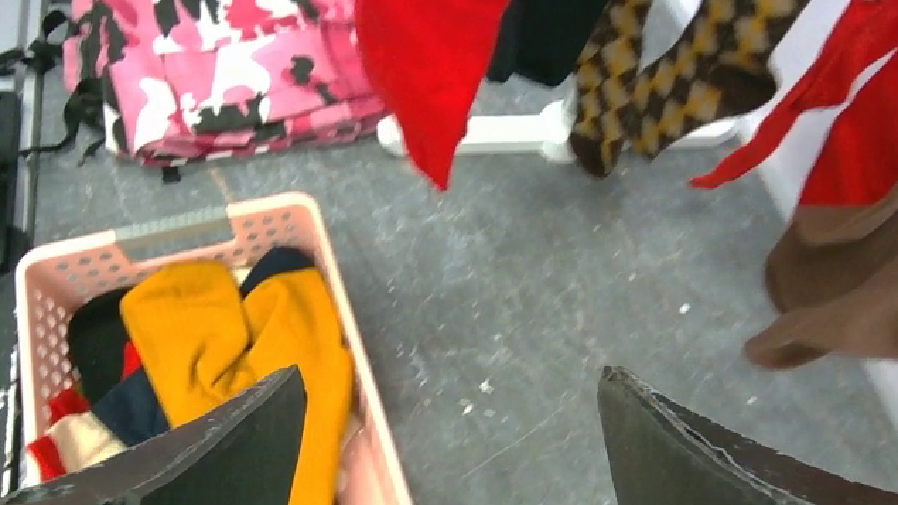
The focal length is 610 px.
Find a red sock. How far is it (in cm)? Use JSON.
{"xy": [429, 10], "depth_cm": 25.9}
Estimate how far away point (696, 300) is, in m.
0.569
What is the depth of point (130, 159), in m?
0.565
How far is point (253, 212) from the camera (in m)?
0.461
